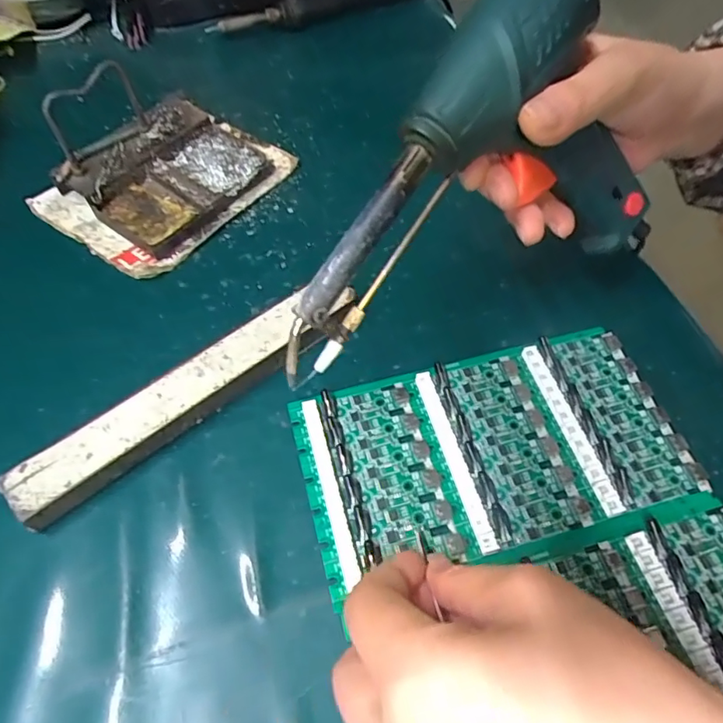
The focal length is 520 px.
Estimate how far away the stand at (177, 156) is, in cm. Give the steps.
Endpoints: (43, 98), (247, 208)
Physical span ≈ 15.4 cm
Apparent span = √((247 - 43)² + (208 - 98)²) = 232 px
Depth = focal length × physical span / apparent span = 520 × 15.4 / 232 = 34.5 cm
